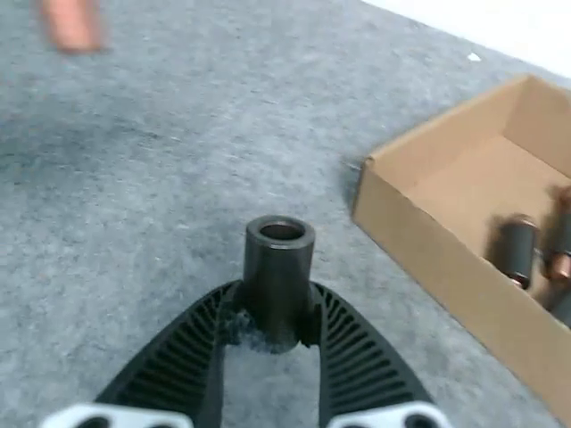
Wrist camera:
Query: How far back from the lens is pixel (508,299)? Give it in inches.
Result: 6.7 in.
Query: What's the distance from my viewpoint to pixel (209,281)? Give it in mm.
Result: 211 mm.
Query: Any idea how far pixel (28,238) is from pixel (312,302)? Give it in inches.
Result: 7.3 in.
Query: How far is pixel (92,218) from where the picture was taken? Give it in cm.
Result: 23.4 cm.
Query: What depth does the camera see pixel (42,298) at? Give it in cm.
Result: 20.0 cm.
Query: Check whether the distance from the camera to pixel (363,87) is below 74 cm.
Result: Yes.
